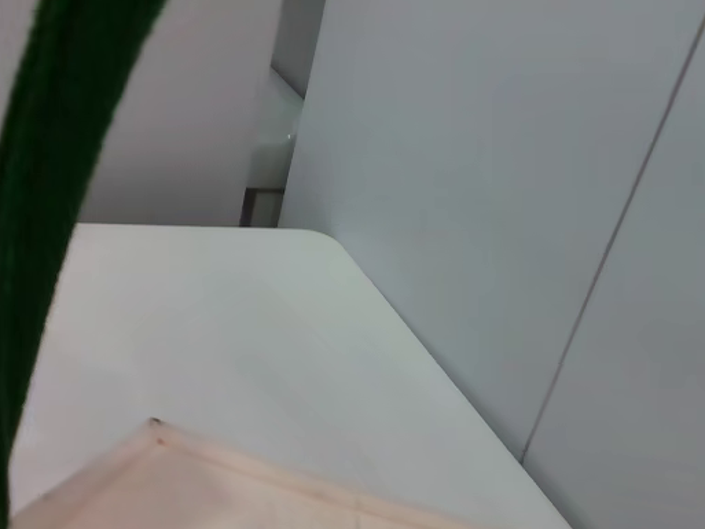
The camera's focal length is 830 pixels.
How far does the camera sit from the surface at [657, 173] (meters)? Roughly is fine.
0.41 m

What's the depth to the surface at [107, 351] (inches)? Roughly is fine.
20 in

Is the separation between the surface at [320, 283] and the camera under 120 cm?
yes

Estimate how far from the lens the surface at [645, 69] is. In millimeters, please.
413 mm

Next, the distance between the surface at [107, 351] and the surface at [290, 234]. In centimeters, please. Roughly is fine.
23 cm

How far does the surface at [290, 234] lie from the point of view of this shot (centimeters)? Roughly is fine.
71 cm

